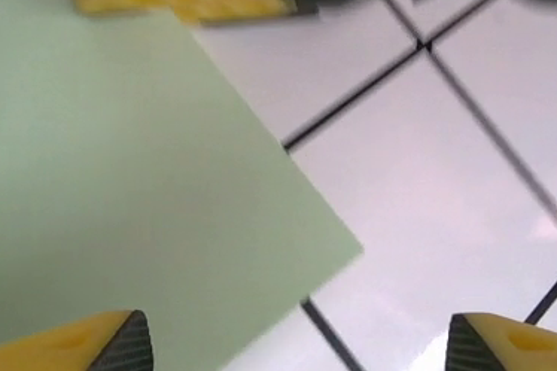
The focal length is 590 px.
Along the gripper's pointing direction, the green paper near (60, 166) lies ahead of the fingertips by 0.079 m.
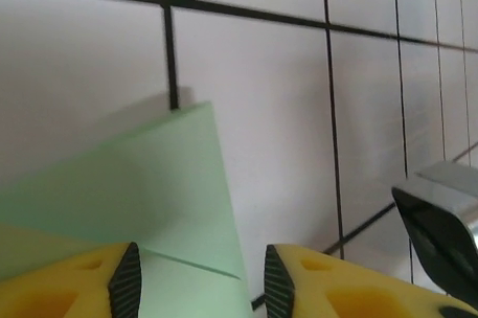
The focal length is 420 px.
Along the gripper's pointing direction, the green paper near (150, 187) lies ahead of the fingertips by 0.020 m.
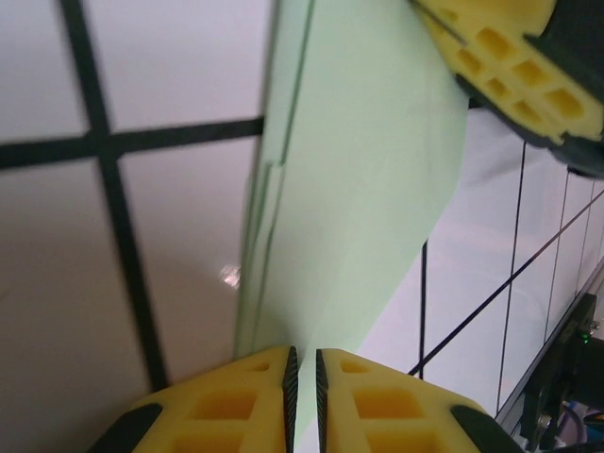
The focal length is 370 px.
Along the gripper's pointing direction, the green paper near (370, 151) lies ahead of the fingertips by 0.035 m.
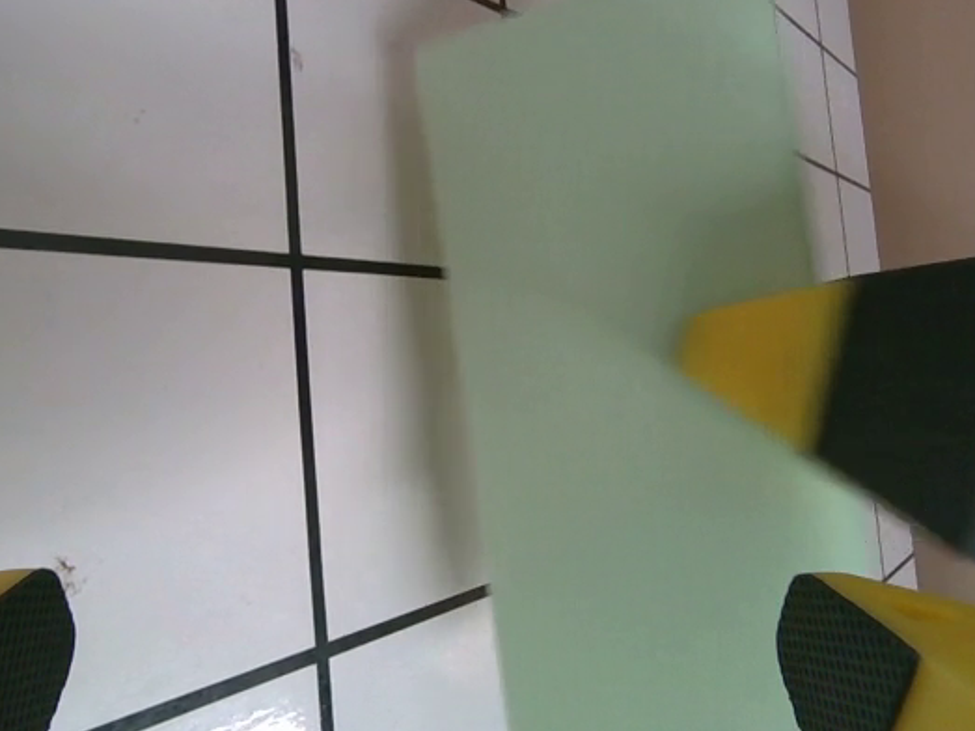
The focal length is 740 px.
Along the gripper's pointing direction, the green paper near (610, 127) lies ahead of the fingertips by 0.118 m.
